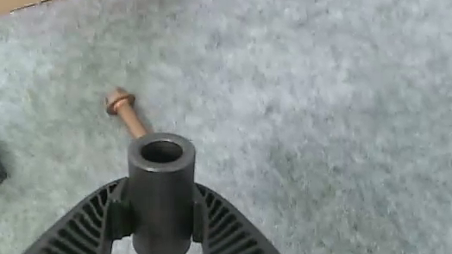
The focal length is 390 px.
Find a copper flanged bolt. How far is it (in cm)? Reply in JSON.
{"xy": [119, 102], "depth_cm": 24.8}
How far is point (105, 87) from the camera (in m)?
0.269
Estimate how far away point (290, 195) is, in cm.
22.1
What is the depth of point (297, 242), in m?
0.211
